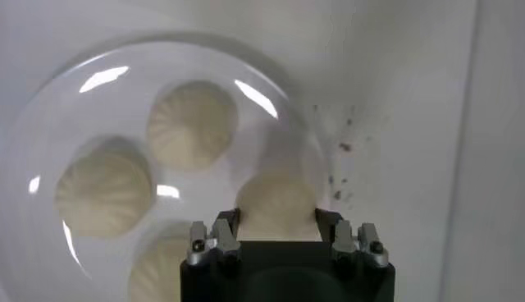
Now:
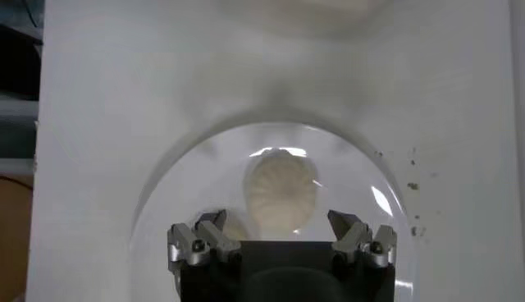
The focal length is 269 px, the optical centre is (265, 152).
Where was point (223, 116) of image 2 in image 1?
[141, 31]
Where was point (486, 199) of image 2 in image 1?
[419, 173]
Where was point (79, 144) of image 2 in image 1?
out of view
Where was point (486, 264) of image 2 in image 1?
[406, 240]
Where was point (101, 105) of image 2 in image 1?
out of view
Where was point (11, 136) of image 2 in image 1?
out of view
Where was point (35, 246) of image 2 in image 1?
out of view
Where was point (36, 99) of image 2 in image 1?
out of view
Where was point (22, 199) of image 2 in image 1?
out of view
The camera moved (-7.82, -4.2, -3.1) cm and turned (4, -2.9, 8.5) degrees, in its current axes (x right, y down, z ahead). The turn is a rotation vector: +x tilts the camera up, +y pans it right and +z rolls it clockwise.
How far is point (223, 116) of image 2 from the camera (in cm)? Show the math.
Match in image 1: (141, 31)
Lens distortion: small
Corrected for the turn = (141, 31) rotated by (-4, 2.9, -8.5) degrees = (146, 73)
Shift in x = 146 - 223 = -77 px
Pixels from centre = 146 - 265 = -119 px
Depth = (focal length · move right - pixels from centre · move ahead) / shift = (269 · (-7.82) - (-119) · (-3.1)) / (-77) = (-2103.58 - 368.9) / (-77) = -2472.48 / (-77) = 32.1 cm
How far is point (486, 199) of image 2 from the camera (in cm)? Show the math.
Match in image 1: (419, 173)
Lens distortion: small
Corrected for the turn = (419, 173) rotated by (-4, 2.9, -8.5) degrees = (441, 168)
Shift in x = 441 - 486 = -45 px
Pixels from centre = 441 - 265 = 176 px
Depth = (focal length · move right - pixels from centre · move ahead) / shift = (269 · (-7.82) - 176 · (-3.1)) / (-45) = (-2103.58 - (-545.6)) / (-45) = -1557.98 / (-45) = 34.6 cm
